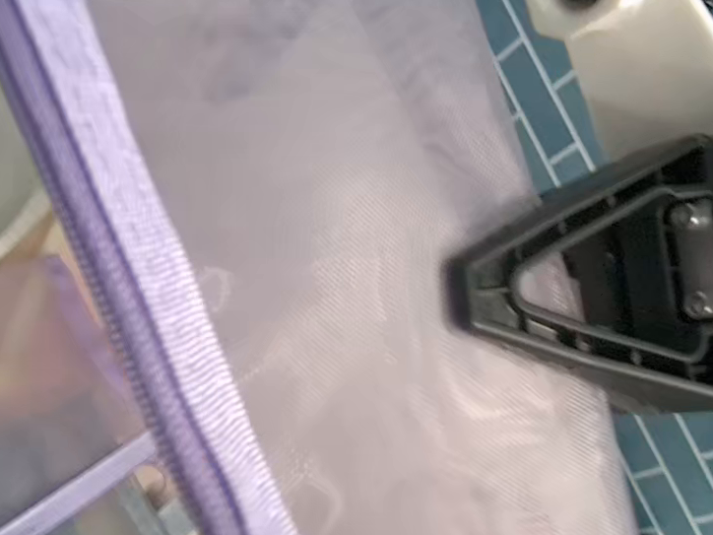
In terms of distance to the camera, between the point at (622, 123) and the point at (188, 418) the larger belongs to the point at (622, 123).
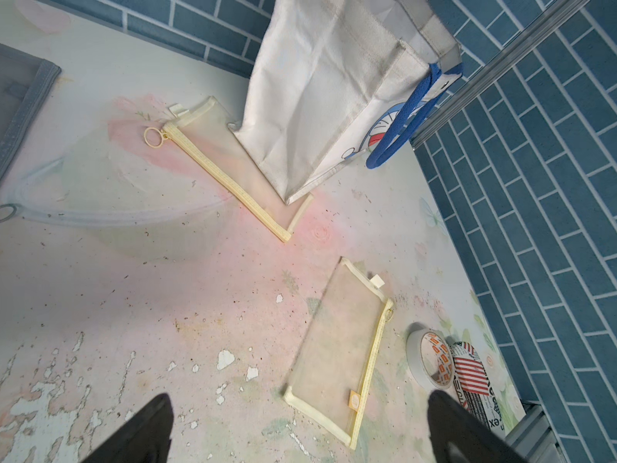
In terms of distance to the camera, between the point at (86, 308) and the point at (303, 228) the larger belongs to the point at (303, 228).
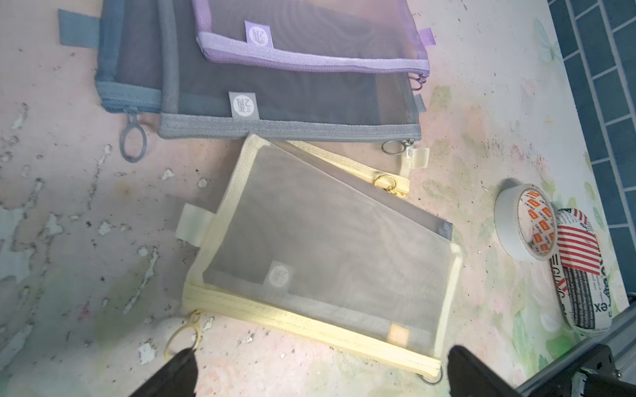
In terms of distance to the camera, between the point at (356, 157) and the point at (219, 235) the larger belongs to the point at (356, 157).
